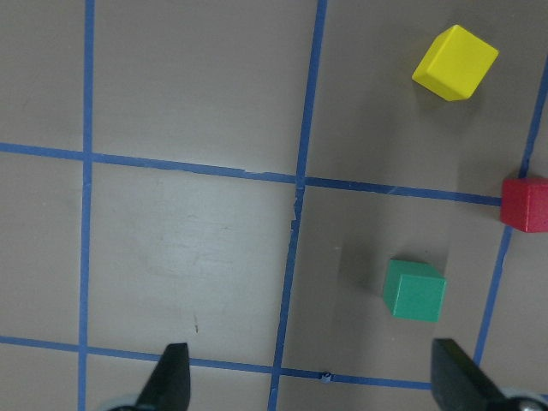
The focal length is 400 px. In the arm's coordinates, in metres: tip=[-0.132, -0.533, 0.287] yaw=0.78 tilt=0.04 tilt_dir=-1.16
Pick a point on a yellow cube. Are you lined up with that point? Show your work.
Yellow cube: at (457, 60)
Spot straight below the gripper: (293, 218)
Gap right in the picture ≈ 0.152 m
Gap up in the picture ≈ 0.156 m
Picture right, in the arm's axes = (cos(yaw), sin(yaw)) = (cos(0.78), sin(0.78)) = (0.711, 0.703)
Picture up, in the arm's axes = (-sin(yaw), cos(yaw)) = (-0.703, 0.711)
Move = gap right × picture right + gap up × picture up = 0.152 × (0.711, 0.703) + 0.156 × (-0.703, 0.711) = (-0.002, 0.218) m
New position = tip + move = (-0.132, -0.533) + (-0.002, 0.218) = (-0.134, -0.315) m
Distance to move = √((-0.002)² + 0.218²) = 0.218 m
Lined up (within 0.02 m)? 0.218 ≥ 0.02, so no
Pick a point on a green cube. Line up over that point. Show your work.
Green cube: at (413, 293)
Spot straight below the gripper: (293, 218)
Gap right in the picture ≈ 0.123 m
Gap up in the picture ≈ -0.073 m
Picture right, in the arm's axes = (cos(yaw), sin(yaw)) = (cos(0.78), sin(0.78)) = (0.711, 0.703)
Picture up, in the arm's axes = (-sin(yaw), cos(yaw)) = (-0.703, 0.711)
Move = gap right × picture right + gap up × picture up = 0.123 × (0.711, 0.703) + (-0.073) × (-0.703, 0.711) = (0.139, 0.035) m
New position = tip + move = (-0.132, -0.533) + (0.139, 0.035) = (0.007, -0.498) m
Distance to move = √(0.139² + 0.035²) = 0.143 m
Lined up already (within 0.02 m)? 0.143 ≥ 0.02, so no
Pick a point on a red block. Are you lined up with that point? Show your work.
Red block: at (524, 210)
Spot straight below the gripper: (293, 218)
Gap right in the picture ≈ 0.232 m
Gap up in the picture ≈ 0.013 m
Picture right, in the arm's axes = (cos(yaw), sin(yaw)) = (cos(0.78), sin(0.78)) = (0.711, 0.703)
Picture up, in the arm's axes = (-sin(yaw), cos(yaw)) = (-0.703, 0.711)
Move = gap right × picture right + gap up × picture up = 0.232 × (0.711, 0.703) + 0.013 × (-0.703, 0.711) = (0.156, 0.172) m
New position = tip + move = (-0.132, -0.533) + (0.156, 0.172) = (0.024, -0.361) m
Distance to move = √(0.156² + 0.172²) = 0.232 m
Lined up (within 0.02 m)? 0.232 ≥ 0.02, so no
